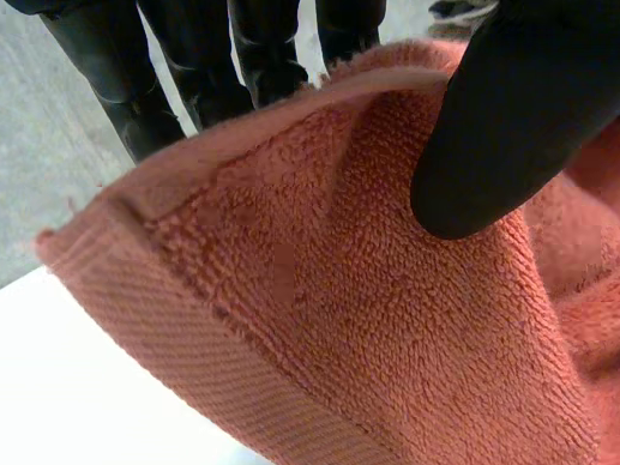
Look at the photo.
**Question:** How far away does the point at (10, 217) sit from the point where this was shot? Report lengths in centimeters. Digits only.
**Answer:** 59.8

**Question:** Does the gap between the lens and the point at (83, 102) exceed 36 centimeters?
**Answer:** Yes

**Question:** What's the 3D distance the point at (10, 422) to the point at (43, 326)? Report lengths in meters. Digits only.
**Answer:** 0.134

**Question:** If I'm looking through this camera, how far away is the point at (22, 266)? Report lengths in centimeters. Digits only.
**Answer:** 61.2

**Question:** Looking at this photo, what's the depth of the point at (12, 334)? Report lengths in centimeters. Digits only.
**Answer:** 44.0

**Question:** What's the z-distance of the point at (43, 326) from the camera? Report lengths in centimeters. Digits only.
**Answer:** 43.0

